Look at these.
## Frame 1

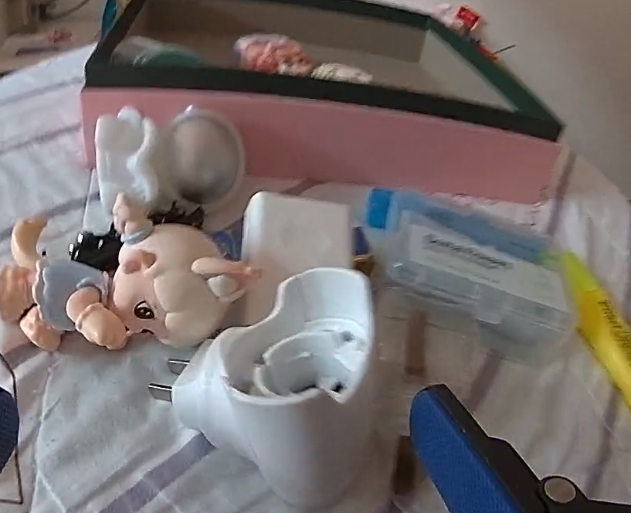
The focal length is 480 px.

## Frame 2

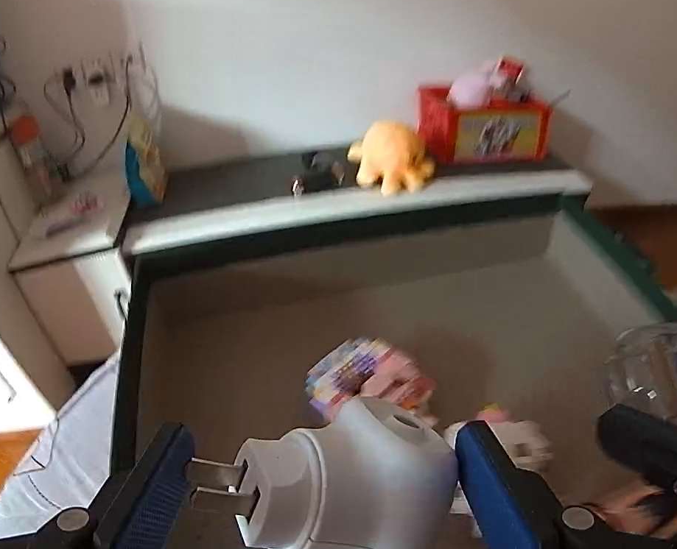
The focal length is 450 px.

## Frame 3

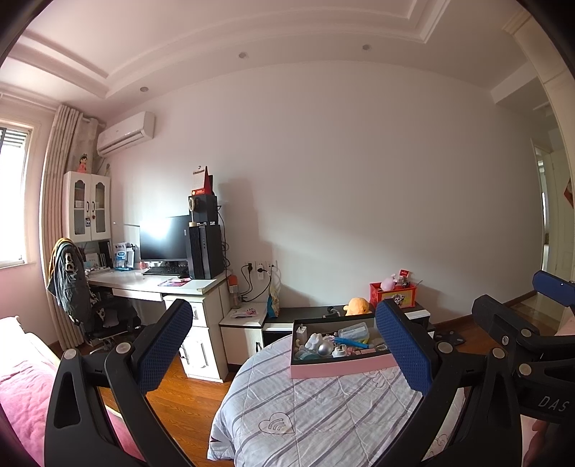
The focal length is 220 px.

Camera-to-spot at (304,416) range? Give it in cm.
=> 32 cm
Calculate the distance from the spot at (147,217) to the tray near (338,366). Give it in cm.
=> 202 cm
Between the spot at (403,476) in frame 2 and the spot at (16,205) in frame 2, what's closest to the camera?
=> The spot at (403,476) in frame 2
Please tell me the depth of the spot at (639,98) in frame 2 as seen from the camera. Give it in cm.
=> 132 cm
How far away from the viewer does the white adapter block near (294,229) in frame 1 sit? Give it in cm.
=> 17 cm
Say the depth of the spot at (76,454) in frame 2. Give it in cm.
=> 20 cm
